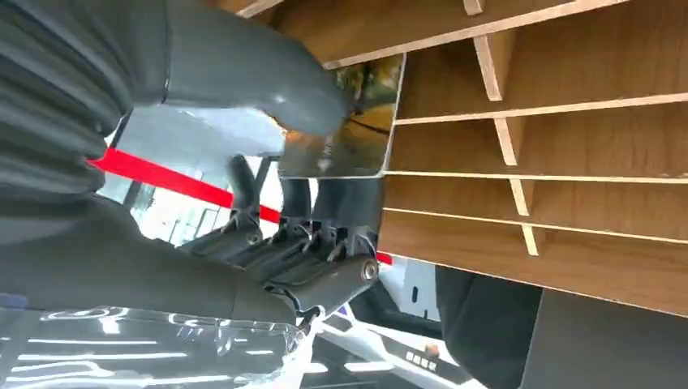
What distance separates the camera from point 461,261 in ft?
0.460

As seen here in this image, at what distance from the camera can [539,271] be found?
0.123 meters

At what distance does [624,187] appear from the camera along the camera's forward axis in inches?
3.92

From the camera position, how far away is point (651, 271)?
0.105 m

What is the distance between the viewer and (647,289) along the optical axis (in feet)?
0.341

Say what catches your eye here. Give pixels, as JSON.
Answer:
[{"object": "glossy picture card", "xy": [358, 138]}]

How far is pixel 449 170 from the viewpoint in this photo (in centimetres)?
11.1

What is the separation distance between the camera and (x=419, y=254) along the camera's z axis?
153 mm

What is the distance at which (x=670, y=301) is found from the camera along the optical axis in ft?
0.327
